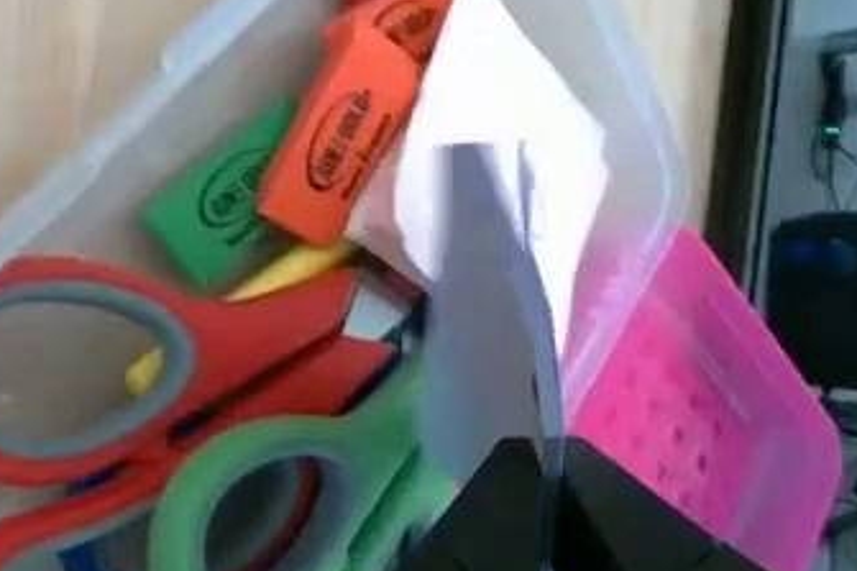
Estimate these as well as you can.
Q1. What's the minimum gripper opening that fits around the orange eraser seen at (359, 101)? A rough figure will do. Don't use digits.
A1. two centimetres

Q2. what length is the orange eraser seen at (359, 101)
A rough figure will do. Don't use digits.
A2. five centimetres

